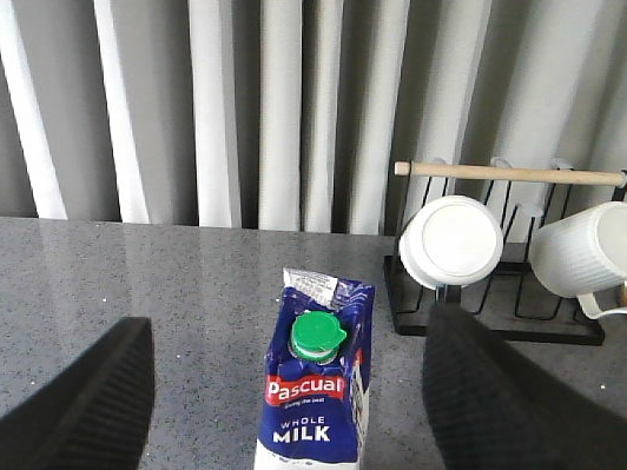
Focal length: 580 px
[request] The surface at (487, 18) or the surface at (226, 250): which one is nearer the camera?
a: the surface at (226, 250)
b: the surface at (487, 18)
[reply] b: the surface at (487, 18)
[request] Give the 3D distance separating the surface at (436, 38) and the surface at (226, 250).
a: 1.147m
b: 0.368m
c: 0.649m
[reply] b: 0.368m
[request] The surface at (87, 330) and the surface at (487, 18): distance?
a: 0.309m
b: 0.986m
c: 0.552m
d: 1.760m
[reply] c: 0.552m
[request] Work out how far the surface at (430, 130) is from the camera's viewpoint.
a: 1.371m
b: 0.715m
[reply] b: 0.715m
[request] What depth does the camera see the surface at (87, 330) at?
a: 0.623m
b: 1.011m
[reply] a: 0.623m
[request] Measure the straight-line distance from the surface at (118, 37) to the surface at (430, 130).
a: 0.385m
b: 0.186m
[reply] a: 0.385m
